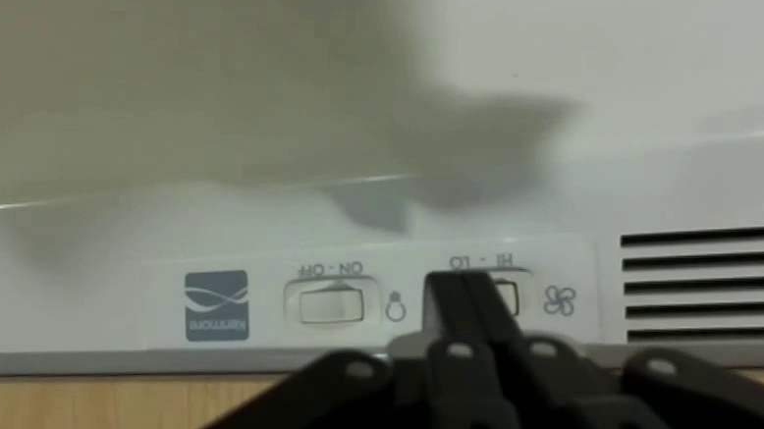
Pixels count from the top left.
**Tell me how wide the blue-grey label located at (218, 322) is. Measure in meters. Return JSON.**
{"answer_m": 0.022}

